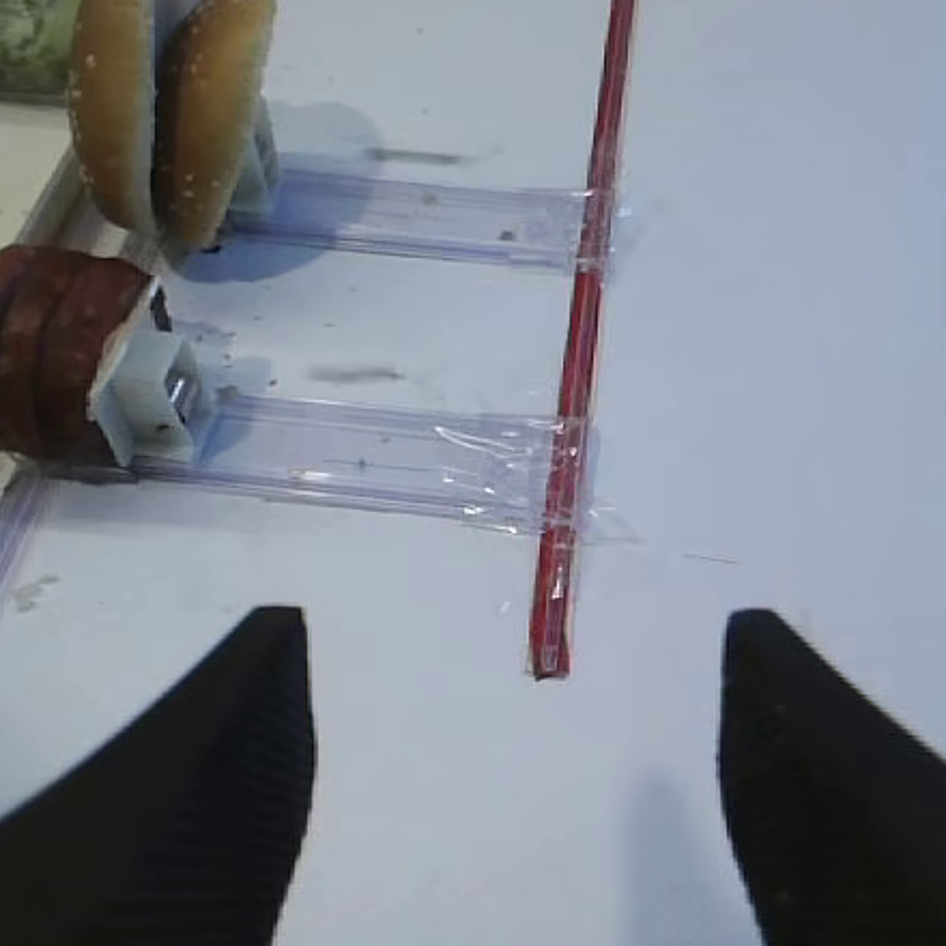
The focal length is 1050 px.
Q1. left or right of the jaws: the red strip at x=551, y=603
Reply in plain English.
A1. From the hand's current position, the red strip at x=551, y=603 is to the right.

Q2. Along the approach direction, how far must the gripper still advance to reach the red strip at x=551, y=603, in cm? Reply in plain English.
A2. The gripper's remaining advance to be level with the red strip at x=551, y=603 is 16.5 cm.

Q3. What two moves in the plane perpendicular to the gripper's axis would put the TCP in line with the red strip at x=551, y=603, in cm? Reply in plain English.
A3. The in-plane displacement from the gripper axis to the red strip at x=551, y=603 amounts to 1.1 cm to the right and 9.5 cm down.

